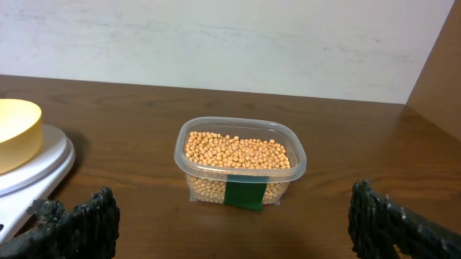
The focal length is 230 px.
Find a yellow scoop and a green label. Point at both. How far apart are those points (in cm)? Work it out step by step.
Yellow scoop: pixel (19, 111), depth ≈ 30.6 cm
Green label: pixel (243, 195), depth ≈ 28.1 cm
Offset across the image ≈ 31.2 cm
Depth offset = 30.6 - 28.1 = 2.5 cm
Straight-line distance = √(offset across the image² + depth offset²) = √(31.2² + 2.5²) = 31.3 cm
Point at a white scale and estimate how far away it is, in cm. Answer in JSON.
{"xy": [31, 180], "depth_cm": 26.7}
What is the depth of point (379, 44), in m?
0.58
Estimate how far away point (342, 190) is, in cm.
34.9
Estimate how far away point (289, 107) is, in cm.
57.3
